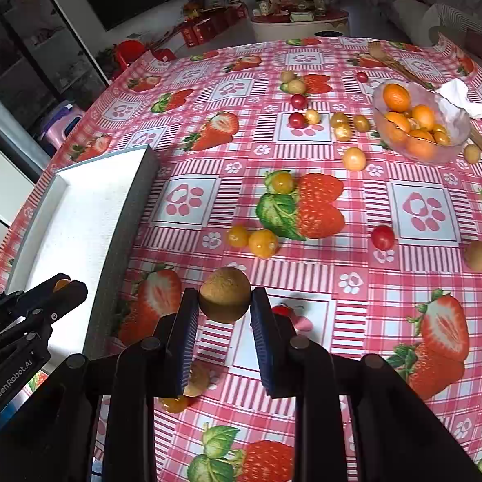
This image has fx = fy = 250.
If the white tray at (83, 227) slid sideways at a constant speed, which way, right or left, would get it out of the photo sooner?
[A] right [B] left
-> B
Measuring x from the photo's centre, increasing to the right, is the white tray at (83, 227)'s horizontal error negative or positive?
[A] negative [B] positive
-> A
